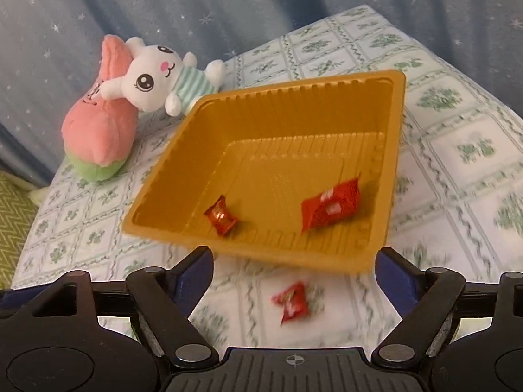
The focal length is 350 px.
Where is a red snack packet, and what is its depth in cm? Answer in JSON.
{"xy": [332, 205], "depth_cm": 30.9}
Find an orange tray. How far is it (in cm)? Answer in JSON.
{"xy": [268, 147], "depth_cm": 43.5}
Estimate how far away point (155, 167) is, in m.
0.387
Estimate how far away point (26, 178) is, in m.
1.163
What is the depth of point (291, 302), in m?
0.269
